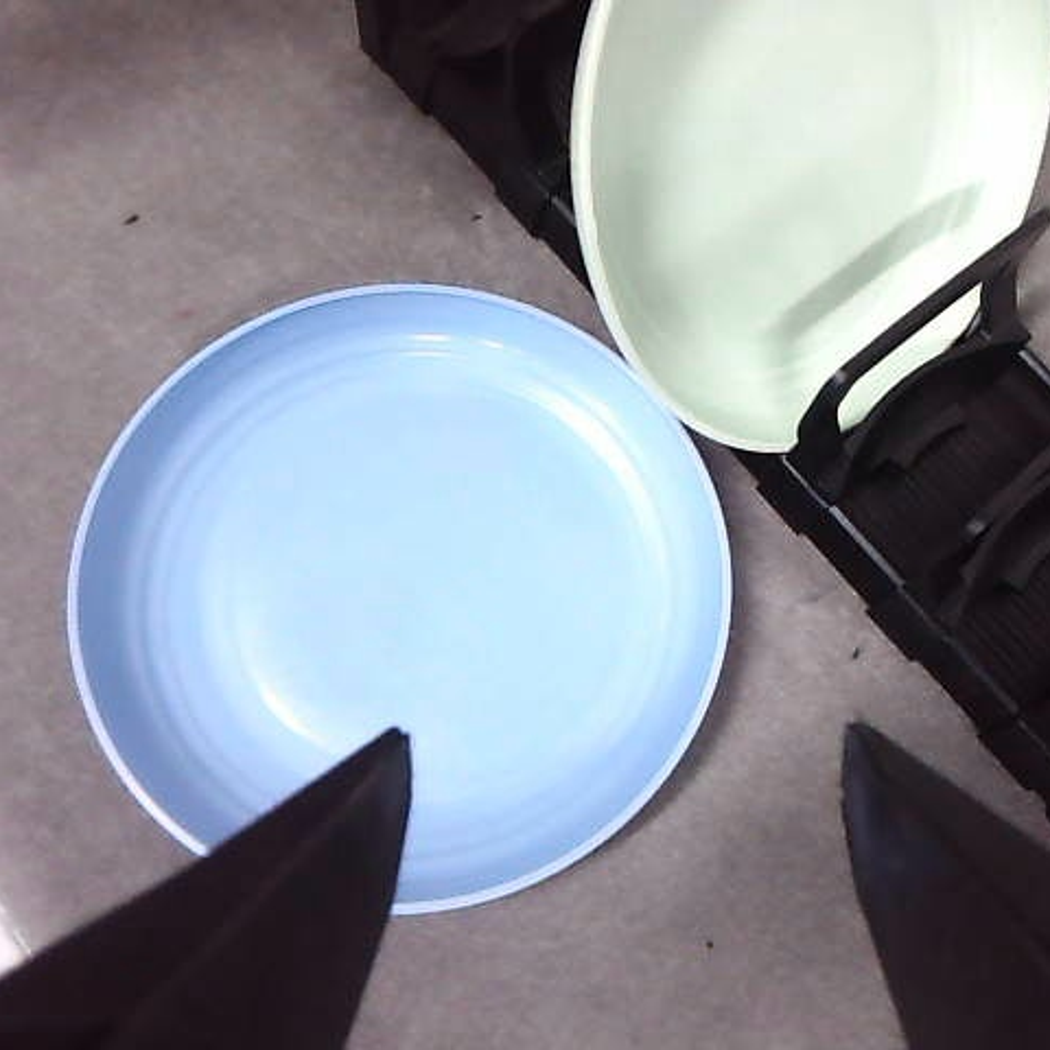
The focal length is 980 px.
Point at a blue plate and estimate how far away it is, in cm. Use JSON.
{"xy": [401, 593], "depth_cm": 32.3}
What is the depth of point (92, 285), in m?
0.345
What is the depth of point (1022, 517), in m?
0.342
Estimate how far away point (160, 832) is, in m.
0.296
